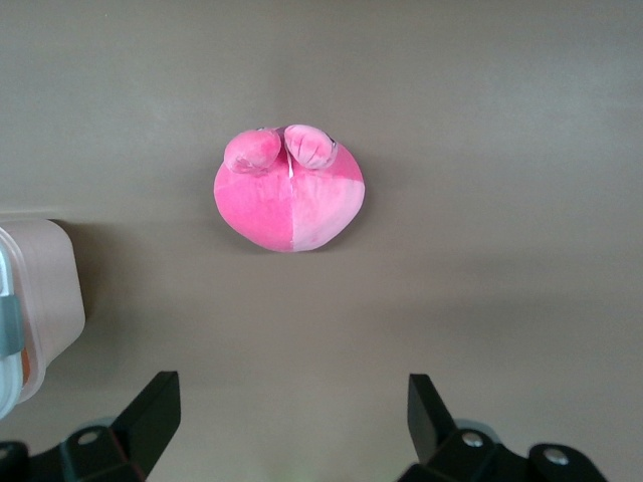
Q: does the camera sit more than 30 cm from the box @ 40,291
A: yes
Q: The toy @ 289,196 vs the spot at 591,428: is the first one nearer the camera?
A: yes
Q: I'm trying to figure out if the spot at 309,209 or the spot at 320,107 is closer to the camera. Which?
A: the spot at 309,209
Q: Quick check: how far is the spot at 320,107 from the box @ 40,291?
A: about 42.5 cm
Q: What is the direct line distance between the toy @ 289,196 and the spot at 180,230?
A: about 23.7 cm
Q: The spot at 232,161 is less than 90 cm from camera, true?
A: yes
